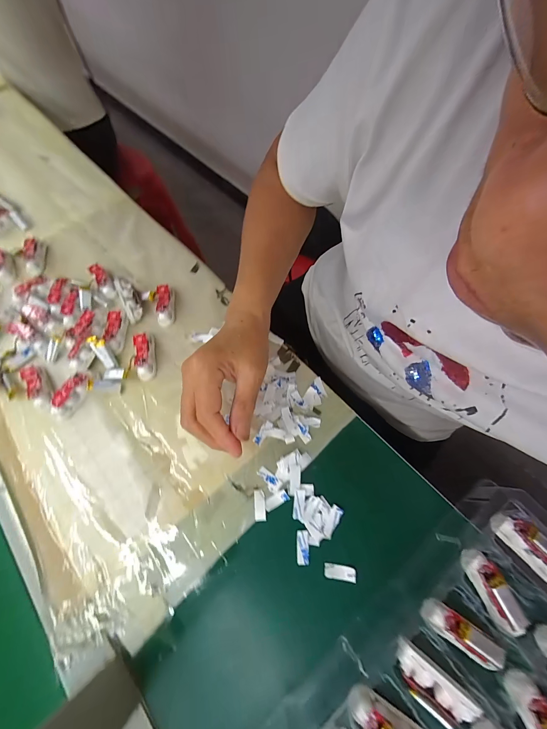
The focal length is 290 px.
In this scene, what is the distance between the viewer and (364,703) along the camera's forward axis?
22.0cm

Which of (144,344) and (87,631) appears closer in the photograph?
(87,631)

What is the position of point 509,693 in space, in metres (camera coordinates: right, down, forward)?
(0.178, 0.248, 0.222)

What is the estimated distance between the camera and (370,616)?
0.803 feet

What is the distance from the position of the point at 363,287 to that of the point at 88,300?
1.128 feet

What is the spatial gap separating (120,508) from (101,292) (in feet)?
0.902

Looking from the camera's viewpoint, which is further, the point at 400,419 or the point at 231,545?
the point at 400,419

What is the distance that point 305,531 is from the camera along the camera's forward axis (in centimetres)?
28.0

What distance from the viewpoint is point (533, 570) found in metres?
0.262

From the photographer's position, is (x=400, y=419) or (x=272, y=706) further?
(x=400, y=419)

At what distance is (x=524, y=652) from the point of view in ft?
0.744

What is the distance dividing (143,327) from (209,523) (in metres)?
0.249

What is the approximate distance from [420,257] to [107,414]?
34.8cm

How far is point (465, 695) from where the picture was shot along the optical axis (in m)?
0.215

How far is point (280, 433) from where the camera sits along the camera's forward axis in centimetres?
31.7

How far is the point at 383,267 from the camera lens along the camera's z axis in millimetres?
250

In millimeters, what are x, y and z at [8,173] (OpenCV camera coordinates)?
(-482, -348, 533)

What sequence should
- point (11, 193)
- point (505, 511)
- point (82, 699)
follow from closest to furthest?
point (82, 699) < point (505, 511) < point (11, 193)

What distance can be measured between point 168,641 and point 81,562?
10.5 cm

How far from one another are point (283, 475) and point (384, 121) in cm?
29.9

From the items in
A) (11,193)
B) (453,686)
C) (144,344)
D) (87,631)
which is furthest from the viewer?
(11,193)

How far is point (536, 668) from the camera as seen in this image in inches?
8.59

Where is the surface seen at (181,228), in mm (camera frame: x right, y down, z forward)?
(-404, -600, 1291)
